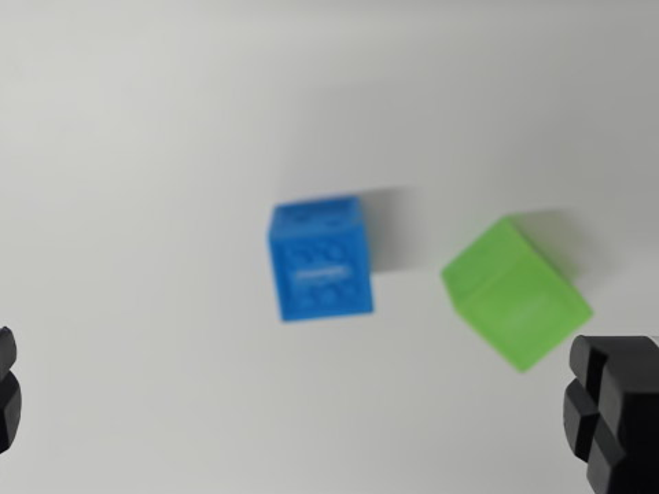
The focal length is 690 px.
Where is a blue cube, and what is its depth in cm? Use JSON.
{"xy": [319, 247], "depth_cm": 37.9}
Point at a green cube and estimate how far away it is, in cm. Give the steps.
Pixel: (508, 294)
Endpoints: (476, 330), (548, 264)
Size in pixels = √((548 − 476)² + (330 − 264)²) = 98 px
Physical size ≈ 5.4 cm
Depth = focal length × physical size / size in pixels = 690 × 5.4 / 98 = 38.0 cm
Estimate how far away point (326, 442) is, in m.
0.466
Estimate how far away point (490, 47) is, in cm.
40.0
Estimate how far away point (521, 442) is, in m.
0.460
